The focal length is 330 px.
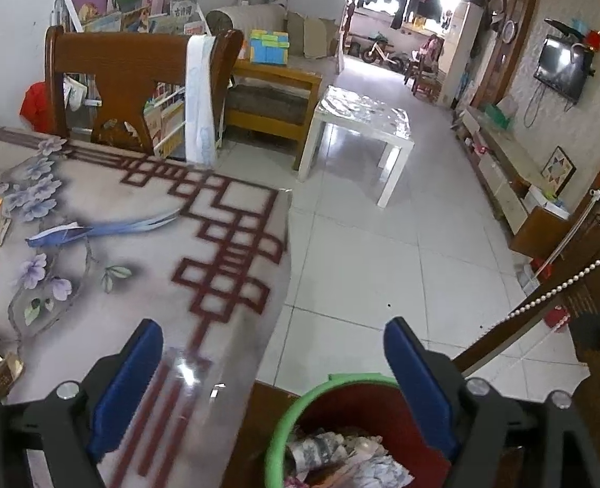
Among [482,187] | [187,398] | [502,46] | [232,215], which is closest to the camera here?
[187,398]

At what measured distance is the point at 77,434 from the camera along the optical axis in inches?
2.04

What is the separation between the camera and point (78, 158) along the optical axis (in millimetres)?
436

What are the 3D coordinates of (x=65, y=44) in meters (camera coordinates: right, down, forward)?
(-0.432, -0.375, 0.402)

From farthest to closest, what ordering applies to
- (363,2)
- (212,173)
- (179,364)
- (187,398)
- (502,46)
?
(363,2)
(502,46)
(212,173)
(179,364)
(187,398)

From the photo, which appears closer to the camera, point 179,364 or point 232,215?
point 179,364

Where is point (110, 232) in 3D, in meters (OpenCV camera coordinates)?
(-0.230, -0.013, 0.349)

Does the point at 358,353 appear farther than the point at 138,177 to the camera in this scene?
Yes

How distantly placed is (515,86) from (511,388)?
292.0 cm

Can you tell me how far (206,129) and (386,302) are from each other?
1115 millimetres

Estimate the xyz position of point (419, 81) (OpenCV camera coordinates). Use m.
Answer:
(1.730, -2.268, 3.988)

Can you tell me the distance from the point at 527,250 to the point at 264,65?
2.028 metres

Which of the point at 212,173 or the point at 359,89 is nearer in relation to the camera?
the point at 212,173

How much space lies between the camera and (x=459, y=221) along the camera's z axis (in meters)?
1.960

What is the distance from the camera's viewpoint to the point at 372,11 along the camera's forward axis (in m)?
4.353

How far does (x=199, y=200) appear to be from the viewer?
418 millimetres

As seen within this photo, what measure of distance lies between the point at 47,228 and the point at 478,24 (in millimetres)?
4863

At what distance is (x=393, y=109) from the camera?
1901 mm

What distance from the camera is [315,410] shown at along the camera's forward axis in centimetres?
40.7

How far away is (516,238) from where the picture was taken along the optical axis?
182.1cm

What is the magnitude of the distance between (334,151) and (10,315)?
216.7cm

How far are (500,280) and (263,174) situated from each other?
1.525 m

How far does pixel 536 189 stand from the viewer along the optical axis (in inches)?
70.58
